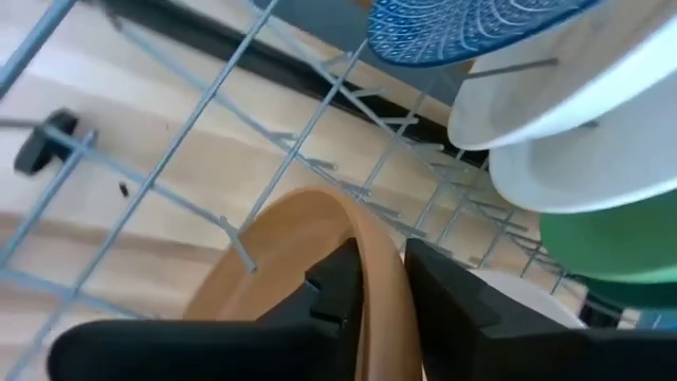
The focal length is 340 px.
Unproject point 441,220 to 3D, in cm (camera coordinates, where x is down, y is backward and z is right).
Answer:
(2.7, -35.3, 10.3)

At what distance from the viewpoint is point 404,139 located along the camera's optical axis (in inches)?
12.46

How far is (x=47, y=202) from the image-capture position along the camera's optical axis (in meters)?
0.22

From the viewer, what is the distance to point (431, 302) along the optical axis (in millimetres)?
75

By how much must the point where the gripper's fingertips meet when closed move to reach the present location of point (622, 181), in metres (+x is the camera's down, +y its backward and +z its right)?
(-0.025, -0.061, 0.131)

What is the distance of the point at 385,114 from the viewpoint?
30.2 centimetres

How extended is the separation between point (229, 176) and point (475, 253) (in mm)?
277

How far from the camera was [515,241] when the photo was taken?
40.4 cm

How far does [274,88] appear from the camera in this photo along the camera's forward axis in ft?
0.86

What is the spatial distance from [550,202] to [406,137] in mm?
142

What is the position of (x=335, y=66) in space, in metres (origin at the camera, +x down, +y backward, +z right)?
(-0.103, -0.277, -0.004)

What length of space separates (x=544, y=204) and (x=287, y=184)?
184mm

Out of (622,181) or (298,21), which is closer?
(622,181)

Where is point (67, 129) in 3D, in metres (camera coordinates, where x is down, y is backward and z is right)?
(-0.040, -0.213, -0.172)

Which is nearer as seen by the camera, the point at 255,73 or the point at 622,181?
the point at 622,181

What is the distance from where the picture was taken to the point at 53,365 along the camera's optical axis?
0.119ft

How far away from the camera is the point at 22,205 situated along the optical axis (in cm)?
21.4

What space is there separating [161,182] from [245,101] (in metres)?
0.09

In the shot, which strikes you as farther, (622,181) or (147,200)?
(147,200)

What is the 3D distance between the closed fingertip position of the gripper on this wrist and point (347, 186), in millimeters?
195

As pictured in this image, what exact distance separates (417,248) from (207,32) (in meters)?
0.22

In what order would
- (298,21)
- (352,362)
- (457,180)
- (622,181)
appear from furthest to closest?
1. (457,180)
2. (298,21)
3. (622,181)
4. (352,362)

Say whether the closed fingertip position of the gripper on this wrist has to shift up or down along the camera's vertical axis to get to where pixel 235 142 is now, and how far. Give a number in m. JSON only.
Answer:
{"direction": "up", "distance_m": 0.058}

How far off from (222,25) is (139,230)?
0.513ft

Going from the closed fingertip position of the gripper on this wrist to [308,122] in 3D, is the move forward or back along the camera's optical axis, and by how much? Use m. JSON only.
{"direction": "forward", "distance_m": 0.170}

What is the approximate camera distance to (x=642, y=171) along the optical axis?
16.3 cm

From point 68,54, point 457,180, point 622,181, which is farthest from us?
point 457,180
